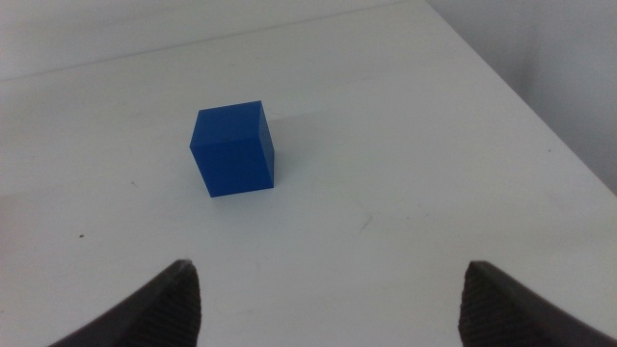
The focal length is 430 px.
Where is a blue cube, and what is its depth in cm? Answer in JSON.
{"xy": [231, 148], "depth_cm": 31.6}
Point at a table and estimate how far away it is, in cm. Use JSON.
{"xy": [405, 145], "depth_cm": 36.1}
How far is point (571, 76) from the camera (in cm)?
54.1
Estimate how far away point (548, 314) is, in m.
0.09
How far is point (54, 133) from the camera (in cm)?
47.3
